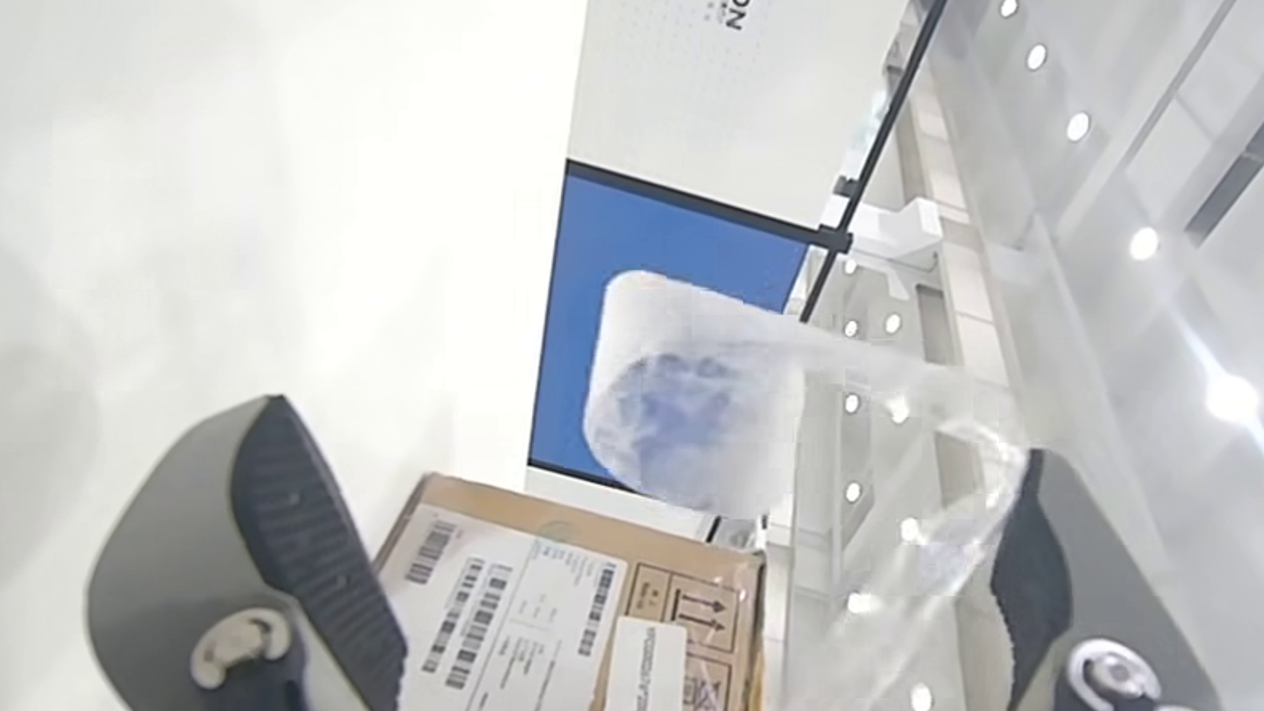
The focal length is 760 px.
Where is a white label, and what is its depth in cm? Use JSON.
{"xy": [647, 654], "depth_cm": 30.6}
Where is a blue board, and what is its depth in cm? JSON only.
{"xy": [612, 232], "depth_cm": 265.1}
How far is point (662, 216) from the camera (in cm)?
257.9
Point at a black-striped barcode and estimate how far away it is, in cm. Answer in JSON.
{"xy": [499, 572], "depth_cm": 31.5}
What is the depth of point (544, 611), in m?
0.308
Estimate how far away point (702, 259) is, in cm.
266.0
